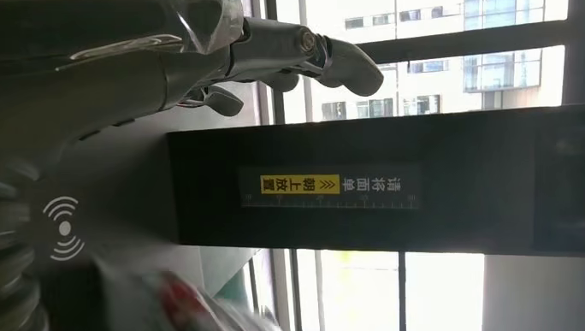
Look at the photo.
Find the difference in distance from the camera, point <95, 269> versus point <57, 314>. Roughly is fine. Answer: roughly 5cm
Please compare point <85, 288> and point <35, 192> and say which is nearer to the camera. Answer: point <35, 192>
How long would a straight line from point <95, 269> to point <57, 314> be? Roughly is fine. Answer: roughly 5cm
